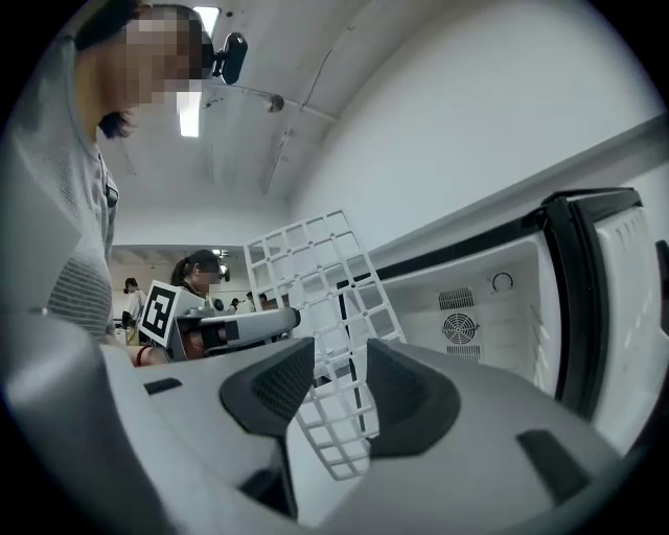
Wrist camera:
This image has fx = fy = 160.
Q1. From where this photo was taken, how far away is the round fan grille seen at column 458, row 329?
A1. approximately 332 millimeters

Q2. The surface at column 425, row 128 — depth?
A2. approximately 755 millimeters

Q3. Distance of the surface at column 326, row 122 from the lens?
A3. approximately 1604 millimeters

